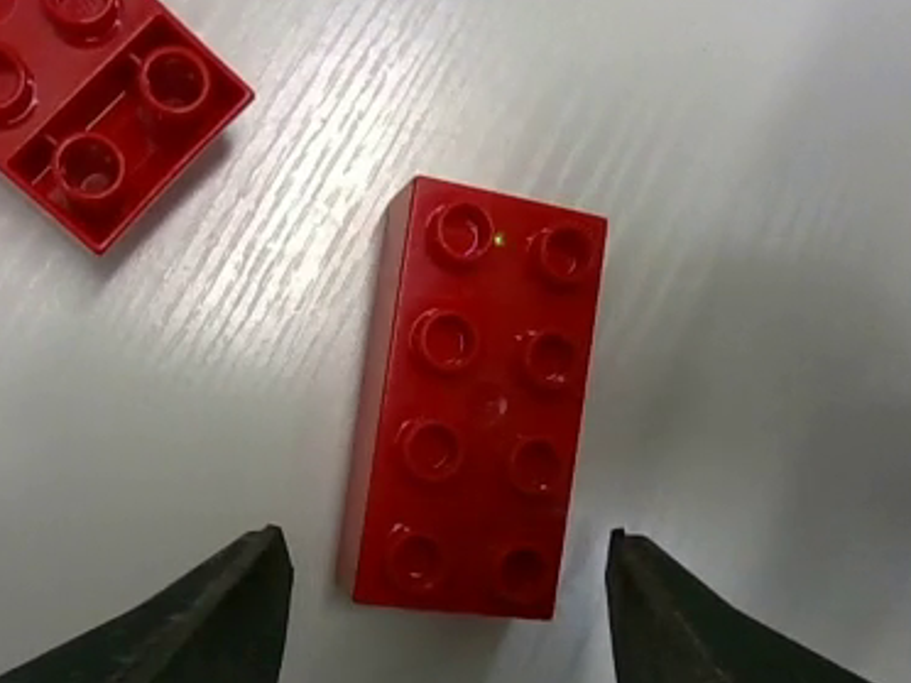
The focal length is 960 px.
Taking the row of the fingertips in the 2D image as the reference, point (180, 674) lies below it.
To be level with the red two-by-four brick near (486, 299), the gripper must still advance 24mm.
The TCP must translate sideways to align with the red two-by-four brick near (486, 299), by 7mm right.
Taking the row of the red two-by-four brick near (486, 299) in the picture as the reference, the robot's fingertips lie below it.
